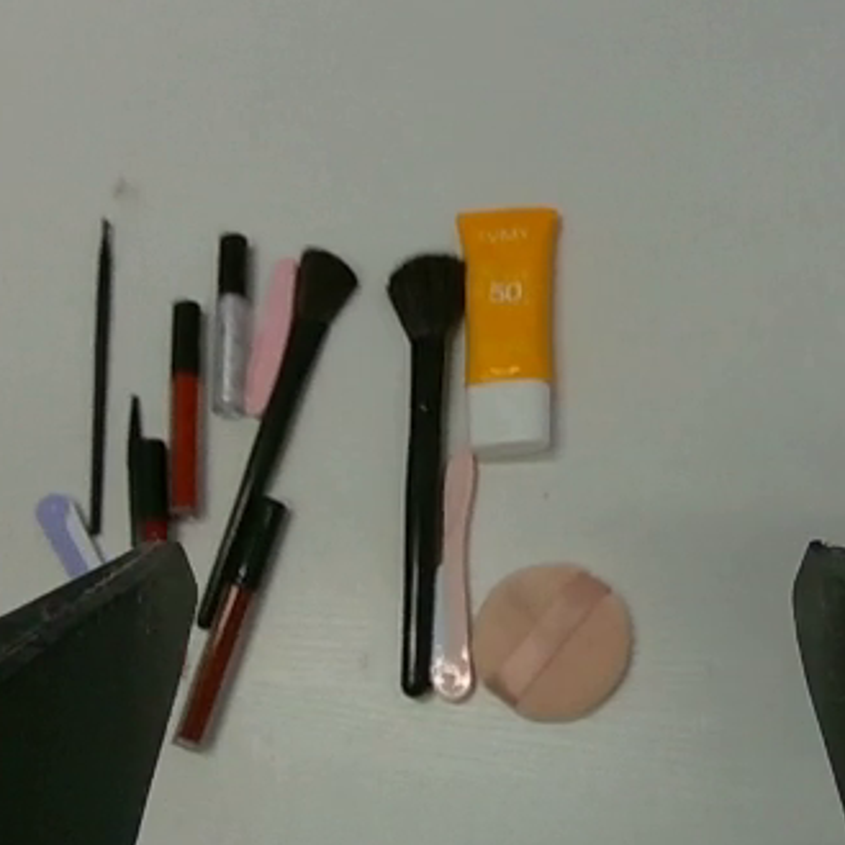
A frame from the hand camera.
If this photo were turned upside down, would the pink round compact show up to the left or right of the red tube located at [181, 409]?
Answer: Left
In a top-bottom mirrored copy of this photo, which side shows the red tube located at [181, 409], left or right?
Answer: Left
